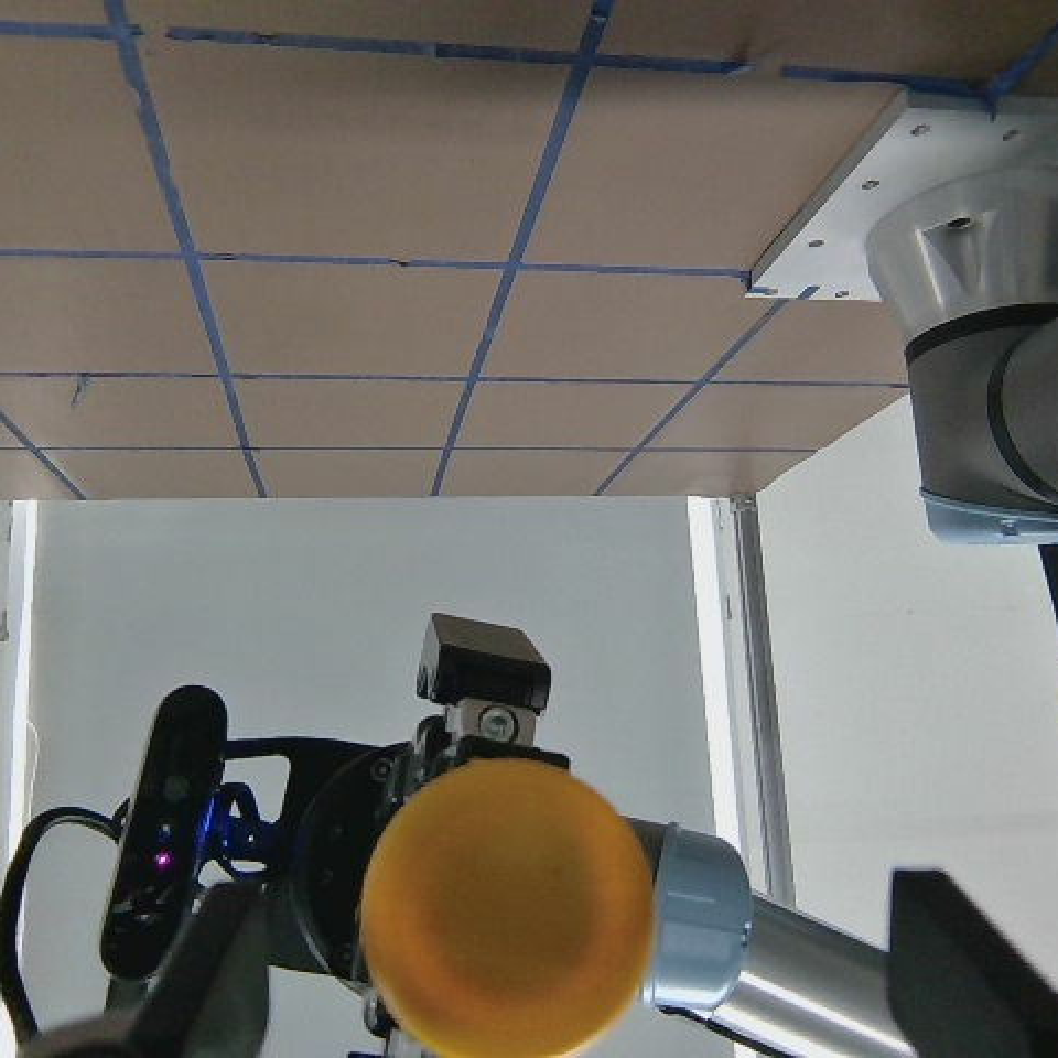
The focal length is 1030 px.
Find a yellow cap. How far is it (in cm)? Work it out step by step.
Position in the image: (508, 882)
Opposite edges: (362, 908), (653, 908)
Size in pixels = 653 − 362 = 291 px
Real size ≈ 6.0 cm
Distance = focal length × real size / size in pixels = 1030 × 6.0 / 291 = 21.2 cm
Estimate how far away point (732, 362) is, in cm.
101.6
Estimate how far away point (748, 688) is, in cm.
156.7
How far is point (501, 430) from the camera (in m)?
1.197
